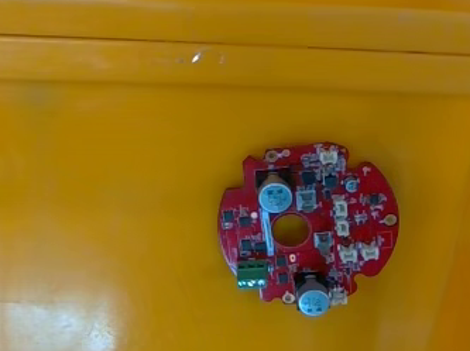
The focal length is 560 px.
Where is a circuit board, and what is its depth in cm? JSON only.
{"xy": [305, 223], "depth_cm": 28.9}
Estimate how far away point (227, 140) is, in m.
0.274
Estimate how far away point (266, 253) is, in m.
0.290
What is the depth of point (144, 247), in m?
0.292
